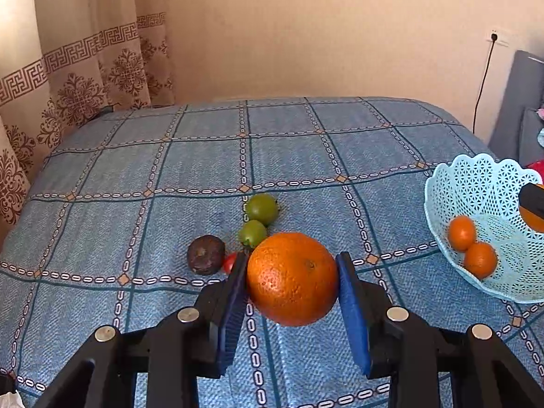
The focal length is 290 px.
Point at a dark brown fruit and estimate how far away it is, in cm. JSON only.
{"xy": [206, 253], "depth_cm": 25.1}
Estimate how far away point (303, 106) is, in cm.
55.9
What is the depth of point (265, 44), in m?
1.055
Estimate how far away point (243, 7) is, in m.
0.945
